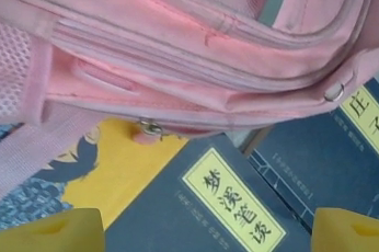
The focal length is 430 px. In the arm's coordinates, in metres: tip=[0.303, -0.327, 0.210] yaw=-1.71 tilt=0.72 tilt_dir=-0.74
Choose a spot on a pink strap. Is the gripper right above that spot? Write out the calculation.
Pink strap: pixel (11, 162)
Going straight down, the gripper lands at: (71, 166)
Offset right in the picture ≈ -0.033 m
Offset up in the picture ≈ 0.003 m
Picture right, in the arm's axes = (cos(yaw), sin(yaw)) = (cos(-1.71), sin(-1.71)) = (-0.139, -0.990)
Picture up, in the arm's axes = (-sin(yaw), cos(yaw)) = (0.990, -0.139)
Move = offset right * picture right + offset up * picture up = -0.033 * (-0.139, -0.990) + 0.003 * (0.990, -0.139) = (0.008, 0.032) m
New position = tip + move = (0.303, -0.327) + (0.008, 0.032) = (0.311, -0.295) m
Length of the move = sqrt(0.008^2 + 0.032^2) = 0.033 m
Lined up (within 0.02 m)? 0.033 >= 0.02, so no
